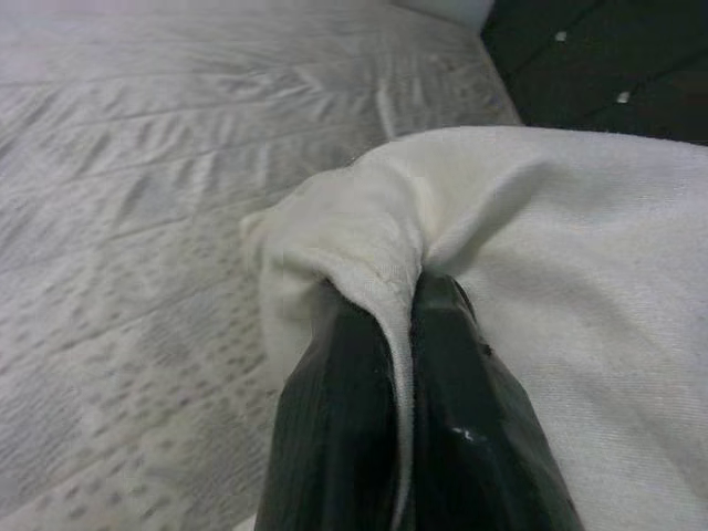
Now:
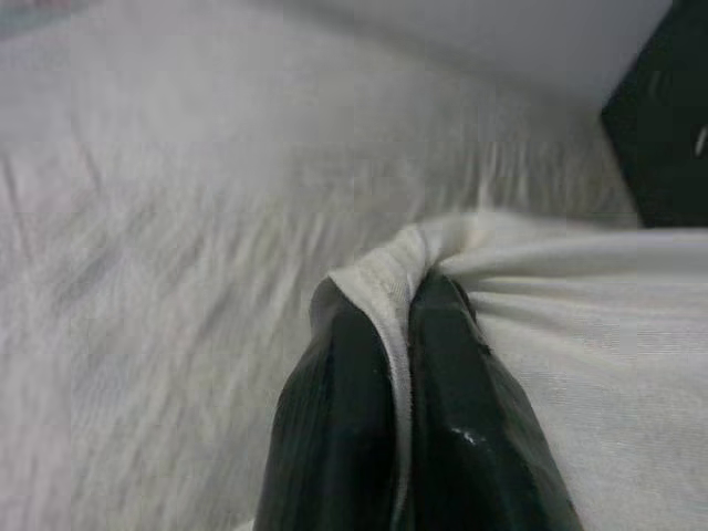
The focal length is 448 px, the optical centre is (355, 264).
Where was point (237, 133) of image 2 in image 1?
[128, 42]
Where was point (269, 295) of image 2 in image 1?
[188, 182]
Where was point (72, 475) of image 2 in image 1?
[8, 340]
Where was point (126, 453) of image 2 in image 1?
[64, 318]
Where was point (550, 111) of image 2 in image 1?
[435, 29]
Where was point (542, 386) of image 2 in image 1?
moved
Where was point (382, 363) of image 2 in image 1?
on the gripper
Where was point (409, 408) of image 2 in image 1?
on the gripper
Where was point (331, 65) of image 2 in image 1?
out of view
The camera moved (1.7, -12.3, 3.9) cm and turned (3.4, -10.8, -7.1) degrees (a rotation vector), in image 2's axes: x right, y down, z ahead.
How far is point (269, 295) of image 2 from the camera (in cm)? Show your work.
Match in image 1: (188, 182)
Lens distortion: small
Without the rotation = (188, 182) rotated by (-3.4, 10.8, 7.1) degrees = (289, 199)
Parallax in y = 199 - 295 = -96 px
Pixels from centre = 199 - 264 = -65 px
Depth = (focal length · move down - pixels from centre · move ahead) / parallax = (448 · (-12.3) - (-65) · 3.9) / (-96) = (-5510.4 - (-253.5)) / (-96) = -5256.9 / (-96) = 54.8 cm
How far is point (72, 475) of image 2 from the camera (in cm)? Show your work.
Match in image 1: (8, 340)
Lens distortion: small
Without the rotation = (8, 340) rotated by (-3.4, 10.8, 7.1) degrees = (118, 323)
Parallax in y = 323 - 475 = -152 px
Pixels from centre = 323 - 264 = 59 px
Depth = (focal length · move down - pixels from centre · move ahead) / parallax = (448 · (-12.3) - 59 · 3.9) / (-152) = (-5510.4 - 230.1) / (-152) = -5740.5 / (-152) = 37.8 cm
